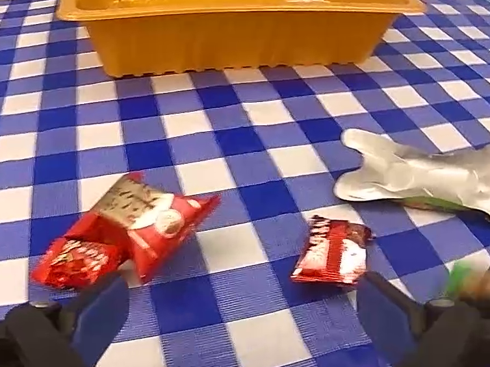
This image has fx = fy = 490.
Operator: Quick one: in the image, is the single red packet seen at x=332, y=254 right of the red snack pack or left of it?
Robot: Right.
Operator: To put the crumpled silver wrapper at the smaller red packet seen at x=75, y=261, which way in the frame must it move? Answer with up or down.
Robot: Down.
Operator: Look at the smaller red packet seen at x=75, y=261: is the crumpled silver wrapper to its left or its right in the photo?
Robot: Right.
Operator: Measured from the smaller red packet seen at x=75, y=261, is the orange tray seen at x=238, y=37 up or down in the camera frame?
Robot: Up.
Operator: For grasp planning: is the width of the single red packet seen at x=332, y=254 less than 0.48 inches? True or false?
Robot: False.
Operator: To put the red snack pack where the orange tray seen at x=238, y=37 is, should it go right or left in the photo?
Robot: Right.
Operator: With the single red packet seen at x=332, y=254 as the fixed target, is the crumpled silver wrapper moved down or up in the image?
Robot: Down.
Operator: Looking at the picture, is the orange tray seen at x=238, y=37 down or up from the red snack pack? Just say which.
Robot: Up.
